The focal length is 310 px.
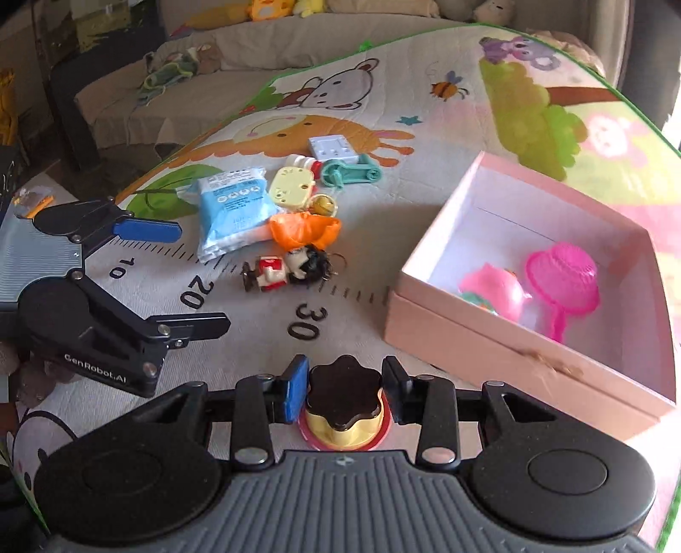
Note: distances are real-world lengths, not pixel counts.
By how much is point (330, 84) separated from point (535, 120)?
50.8 cm

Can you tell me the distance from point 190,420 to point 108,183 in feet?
5.642

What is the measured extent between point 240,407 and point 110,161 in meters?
2.032

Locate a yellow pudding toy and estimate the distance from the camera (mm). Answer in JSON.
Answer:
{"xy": [344, 404], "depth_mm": 119}

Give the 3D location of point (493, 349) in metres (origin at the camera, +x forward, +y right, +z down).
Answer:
(0.158, 0.081, 0.035)

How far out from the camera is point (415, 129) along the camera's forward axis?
1.562 feet

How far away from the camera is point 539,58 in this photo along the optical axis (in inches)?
14.58

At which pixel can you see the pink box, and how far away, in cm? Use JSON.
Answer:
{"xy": [531, 340], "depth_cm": 14.0}

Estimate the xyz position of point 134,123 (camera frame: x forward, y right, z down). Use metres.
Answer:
(1.103, -0.993, -0.767)

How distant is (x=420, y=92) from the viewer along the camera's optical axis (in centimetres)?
52.1

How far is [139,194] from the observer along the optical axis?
14.43 inches

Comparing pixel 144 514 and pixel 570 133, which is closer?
pixel 144 514

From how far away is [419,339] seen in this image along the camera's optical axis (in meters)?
0.190

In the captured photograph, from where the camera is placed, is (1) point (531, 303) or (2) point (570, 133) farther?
(2) point (570, 133)

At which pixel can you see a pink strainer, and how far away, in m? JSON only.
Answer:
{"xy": [561, 277], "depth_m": 0.222}

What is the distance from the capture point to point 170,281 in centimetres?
25.4

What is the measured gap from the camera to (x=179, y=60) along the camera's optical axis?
1.246 m

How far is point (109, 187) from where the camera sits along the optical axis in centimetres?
118.1

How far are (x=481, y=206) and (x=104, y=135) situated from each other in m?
2.049

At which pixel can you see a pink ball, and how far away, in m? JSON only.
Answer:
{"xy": [495, 294], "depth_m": 0.196}

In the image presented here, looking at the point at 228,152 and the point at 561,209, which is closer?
the point at 561,209
